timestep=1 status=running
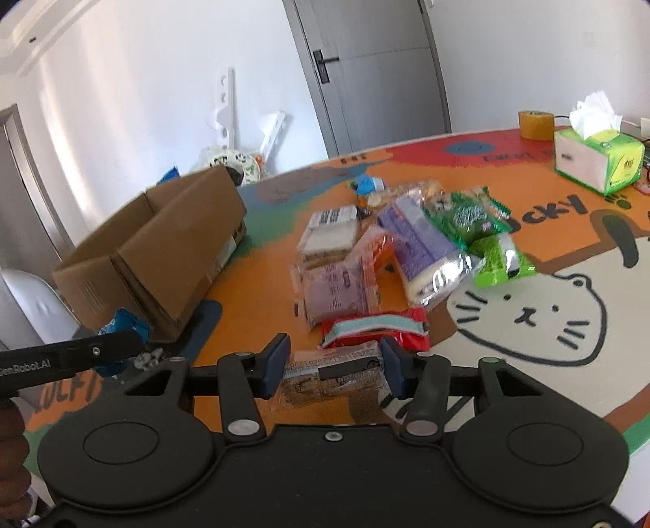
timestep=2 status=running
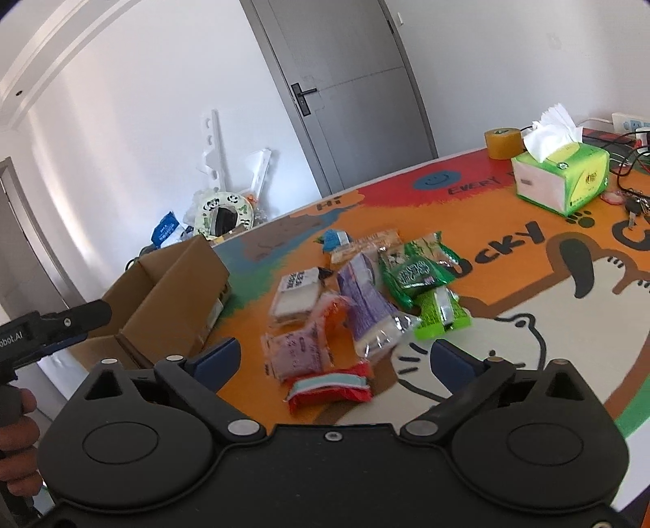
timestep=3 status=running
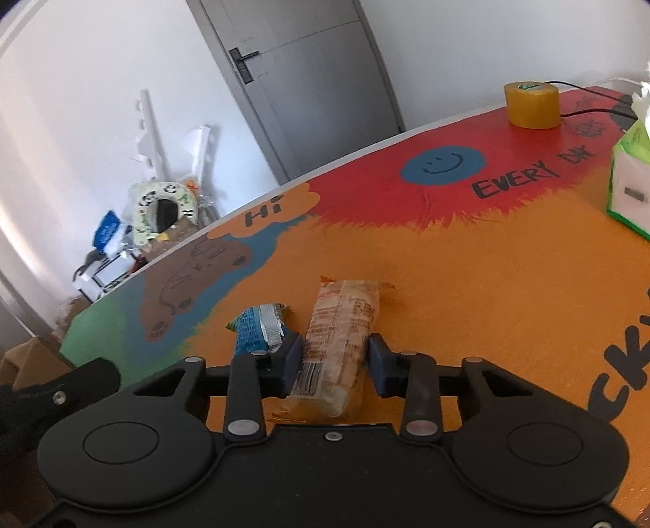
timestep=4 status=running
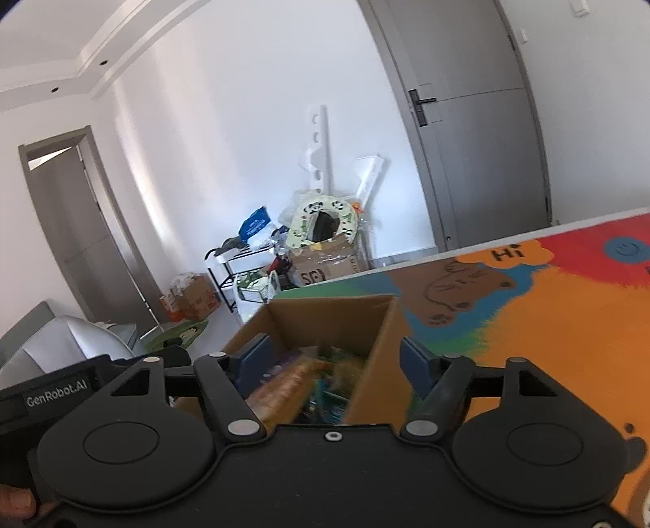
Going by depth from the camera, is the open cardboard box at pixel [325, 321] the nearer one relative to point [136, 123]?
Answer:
yep
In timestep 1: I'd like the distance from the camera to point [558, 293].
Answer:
18.0cm
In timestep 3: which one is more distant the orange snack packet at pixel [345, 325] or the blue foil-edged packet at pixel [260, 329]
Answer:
the blue foil-edged packet
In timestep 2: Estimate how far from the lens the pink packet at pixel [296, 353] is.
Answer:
24.6cm
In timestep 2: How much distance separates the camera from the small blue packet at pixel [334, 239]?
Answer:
40.4cm
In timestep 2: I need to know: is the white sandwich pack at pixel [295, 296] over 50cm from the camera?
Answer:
nope
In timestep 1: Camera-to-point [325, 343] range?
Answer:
18.6cm
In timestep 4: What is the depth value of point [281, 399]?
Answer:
21.4cm
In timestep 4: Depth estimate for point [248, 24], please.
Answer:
147.4cm
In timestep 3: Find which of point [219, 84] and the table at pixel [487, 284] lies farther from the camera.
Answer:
point [219, 84]
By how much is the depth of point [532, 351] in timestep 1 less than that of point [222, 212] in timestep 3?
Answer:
166.2cm
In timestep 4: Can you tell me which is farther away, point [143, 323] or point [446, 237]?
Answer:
point [143, 323]
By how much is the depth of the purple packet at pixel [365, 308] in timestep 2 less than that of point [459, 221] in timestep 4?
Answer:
160.8cm
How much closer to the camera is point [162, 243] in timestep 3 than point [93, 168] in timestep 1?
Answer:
33.5cm
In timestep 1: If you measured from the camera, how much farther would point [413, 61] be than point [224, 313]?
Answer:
132.9cm
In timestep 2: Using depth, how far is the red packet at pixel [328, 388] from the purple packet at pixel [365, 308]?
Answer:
7.4cm
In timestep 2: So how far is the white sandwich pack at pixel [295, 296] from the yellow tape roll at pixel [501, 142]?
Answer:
49.1cm
